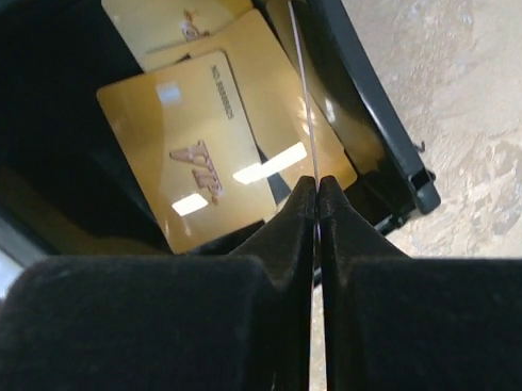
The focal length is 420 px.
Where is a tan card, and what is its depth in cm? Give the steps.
Position in the image: (178, 121)
Endpoints: (160, 70), (215, 237)
Size in pixels = √((215 - 160)² + (237 - 70)²) = 176 px
Actual size ≈ 8.3 cm
Distance from the camera = focal length · actual size / size in pixels = 420 · 8.3 / 176 = 19.8 cm
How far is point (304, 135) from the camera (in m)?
0.207
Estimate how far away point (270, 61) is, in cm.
19.0
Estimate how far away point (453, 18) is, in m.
0.233
